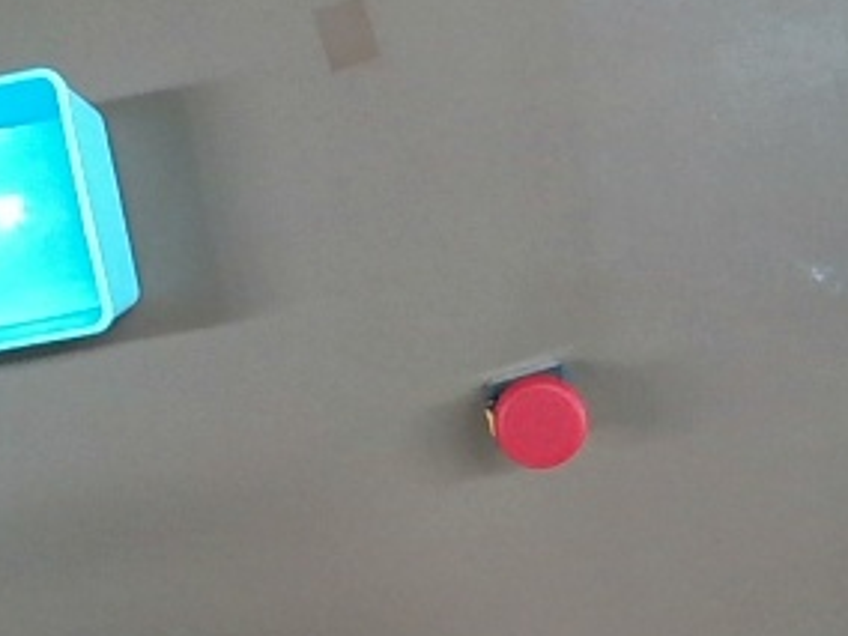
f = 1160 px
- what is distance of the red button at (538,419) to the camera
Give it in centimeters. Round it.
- 48 cm
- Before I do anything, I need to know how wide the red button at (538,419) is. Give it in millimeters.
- 41 mm
